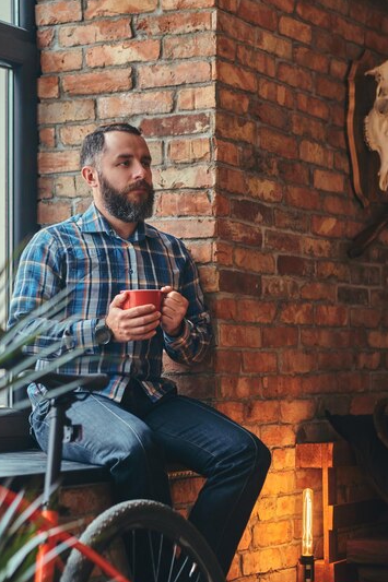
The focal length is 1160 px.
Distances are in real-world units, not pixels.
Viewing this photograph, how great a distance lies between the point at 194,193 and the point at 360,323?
991 millimetres

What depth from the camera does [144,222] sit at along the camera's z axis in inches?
135

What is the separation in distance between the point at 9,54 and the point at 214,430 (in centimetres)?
136

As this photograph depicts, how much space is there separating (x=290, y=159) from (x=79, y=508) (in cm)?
143

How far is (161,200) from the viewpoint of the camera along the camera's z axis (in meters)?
3.47

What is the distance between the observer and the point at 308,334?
12.5 feet

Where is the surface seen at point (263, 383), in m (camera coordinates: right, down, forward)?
(0.21, 0.29, 3.57)

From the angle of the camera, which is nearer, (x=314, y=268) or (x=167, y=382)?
(x=167, y=382)

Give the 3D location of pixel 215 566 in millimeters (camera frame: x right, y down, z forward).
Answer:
(49, 614, 2593)

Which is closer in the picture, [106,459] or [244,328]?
[106,459]

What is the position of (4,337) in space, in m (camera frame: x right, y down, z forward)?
(-0.21, 0.05, 1.31)

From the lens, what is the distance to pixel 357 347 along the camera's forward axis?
4081 mm

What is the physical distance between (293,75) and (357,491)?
1.40 metres

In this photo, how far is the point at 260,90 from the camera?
11.8 feet

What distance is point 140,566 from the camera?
9.36 feet

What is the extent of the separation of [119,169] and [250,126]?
1.70 ft

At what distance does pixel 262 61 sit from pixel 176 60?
12.7 inches

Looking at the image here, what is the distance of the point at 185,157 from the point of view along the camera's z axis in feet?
11.2

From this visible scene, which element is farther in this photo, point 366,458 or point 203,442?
point 366,458

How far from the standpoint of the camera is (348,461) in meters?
3.75

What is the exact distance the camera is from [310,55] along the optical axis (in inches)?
152
